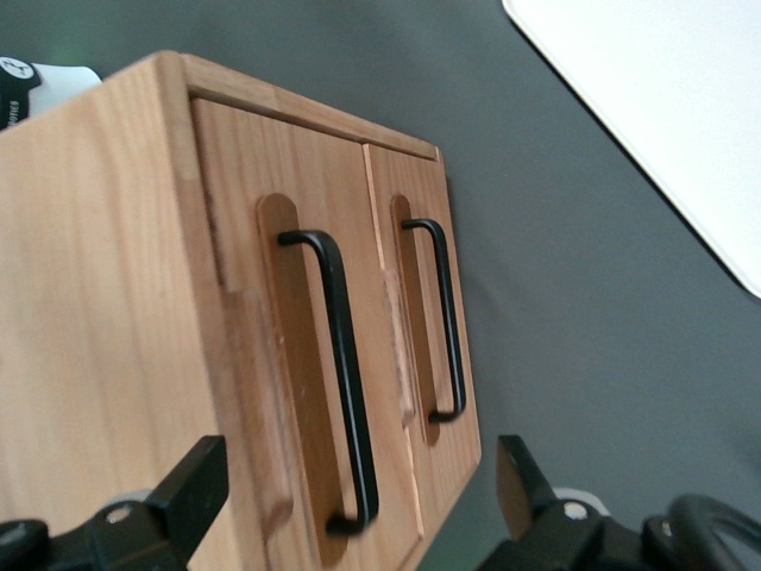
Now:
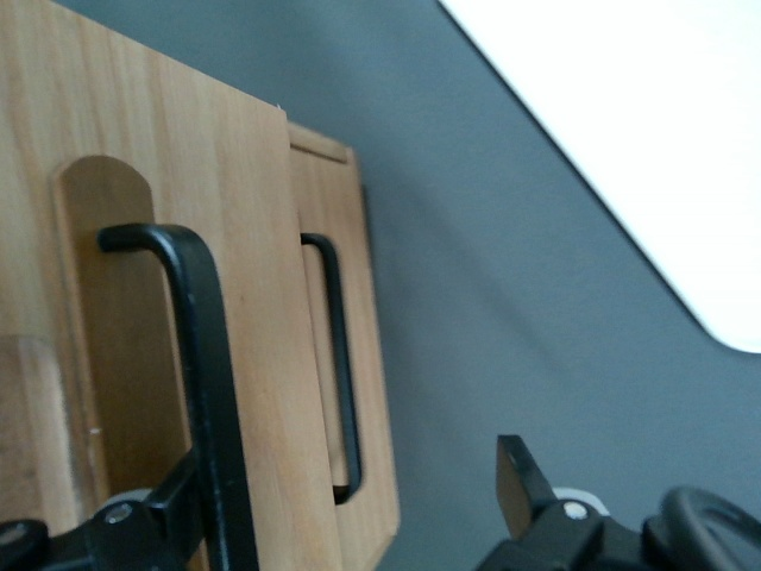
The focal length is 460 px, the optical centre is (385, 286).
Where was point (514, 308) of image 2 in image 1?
[578, 276]
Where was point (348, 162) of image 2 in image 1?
[437, 159]
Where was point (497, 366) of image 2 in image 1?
[564, 324]
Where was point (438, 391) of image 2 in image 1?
[514, 346]
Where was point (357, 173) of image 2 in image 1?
[443, 168]
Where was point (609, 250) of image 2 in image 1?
[660, 225]
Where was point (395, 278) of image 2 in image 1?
[476, 254]
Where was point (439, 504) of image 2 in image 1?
hidden
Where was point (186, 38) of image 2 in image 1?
[291, 58]
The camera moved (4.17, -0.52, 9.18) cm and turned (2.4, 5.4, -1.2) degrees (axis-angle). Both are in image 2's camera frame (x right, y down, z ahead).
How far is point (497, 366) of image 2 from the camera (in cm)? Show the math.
Same point in image 1: (564, 324)
Lens distortion: small
With the camera's turn undone = (564, 324) rotated by (-2.4, -5.4, 1.2) degrees = (515, 345)
Shift in y = 345 - 366 = -21 px
Pixels from centre = 345 - 286 = 59 px
Depth = (focal length * move down - pixels from centre * move ahead) / shift = (460 * (-0.52) - 59 * 9.18) / (-21) = (-239.2 - 541.62) / (-21) = -780.82 / (-21) = 37.2 cm
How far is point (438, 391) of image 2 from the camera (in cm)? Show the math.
Same point in image 1: (514, 346)
Lens distortion: small
With the camera's turn undone = (514, 346) rotated by (-2.4, -5.4, 1.2) degrees = (468, 366)
Shift in x = 468 - 438 = 30 px
Pixels from centre = 468 - 385 = 83 px
Depth = (focal length * move right - pixels from centre * move ahead) / shift = (460 * 4.17 - 83 * 9.18) / 30 = (1918.2 - 761.94) / 30 = 1156.26 / 30 = 38.5 cm
